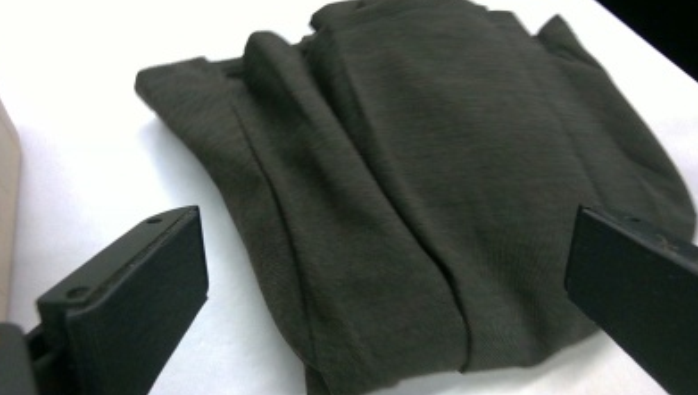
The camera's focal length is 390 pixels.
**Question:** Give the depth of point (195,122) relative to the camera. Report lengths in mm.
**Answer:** about 185 millimeters

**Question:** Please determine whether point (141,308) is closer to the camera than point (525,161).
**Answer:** yep

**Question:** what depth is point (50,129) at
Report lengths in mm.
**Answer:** about 210 millimeters

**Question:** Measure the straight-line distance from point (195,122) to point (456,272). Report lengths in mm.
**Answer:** about 138 millimeters

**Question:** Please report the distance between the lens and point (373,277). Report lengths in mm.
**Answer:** about 154 millimeters

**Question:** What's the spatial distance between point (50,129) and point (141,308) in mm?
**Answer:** about 195 millimeters

